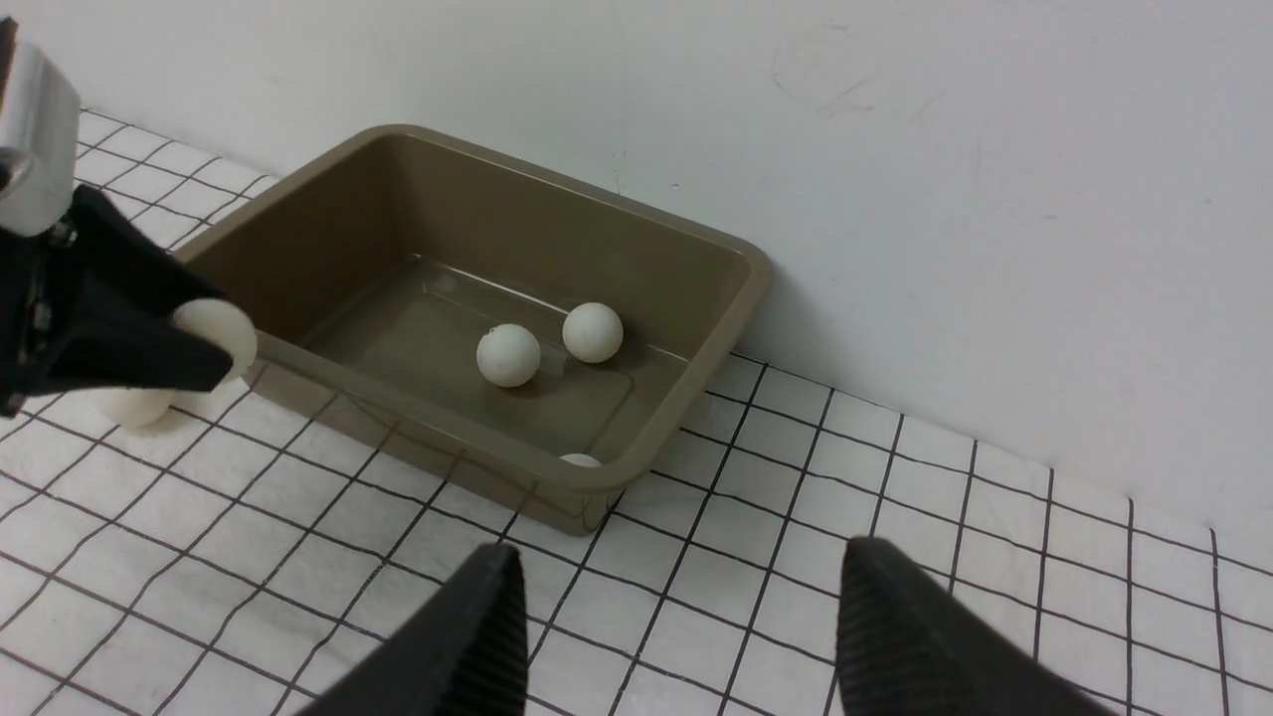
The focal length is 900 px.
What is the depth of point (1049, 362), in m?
0.525
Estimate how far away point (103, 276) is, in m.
0.343
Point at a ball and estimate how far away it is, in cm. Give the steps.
Position in the image: (505, 346)
Edges: (476, 356), (540, 356)
Apparent span = 540 - 476 = 64 px
Real span: about 3.9 cm
Distance = focal length * real span / apparent span = 900 * 3.9 / 64 = 54.8 cm
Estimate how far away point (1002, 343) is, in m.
0.530
